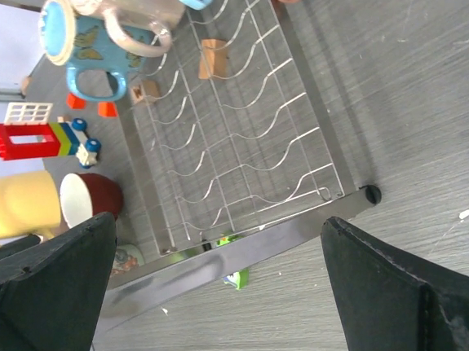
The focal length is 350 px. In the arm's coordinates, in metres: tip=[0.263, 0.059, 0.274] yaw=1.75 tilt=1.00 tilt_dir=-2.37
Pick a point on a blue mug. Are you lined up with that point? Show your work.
Blue mug: pixel (78, 46)
Where the gripper would land if it went straight down: (397, 174)
Error right in the image ≈ -0.319 m
Error up in the image ≈ 0.148 m
Image right, in the arm's axes = (cos(yaw), sin(yaw)) = (cos(1.75), sin(1.75)) = (-0.178, 0.984)
Image up, in the arm's axes = (-sin(yaw), cos(yaw)) = (-0.984, -0.178)
Move = error right × image right + error up × image up = -0.319 × (-0.178, 0.984) + 0.148 × (-0.984, -0.178) = (-0.089, -0.340) m
New position = tip + move = (0.263, 0.059) + (-0.089, -0.340) = (0.174, -0.281) m
Length of the move = √((-0.089)² + (-0.340)²) = 0.351 m
Lined up (within 0.02 m)? 0.351 ≥ 0.02, so no
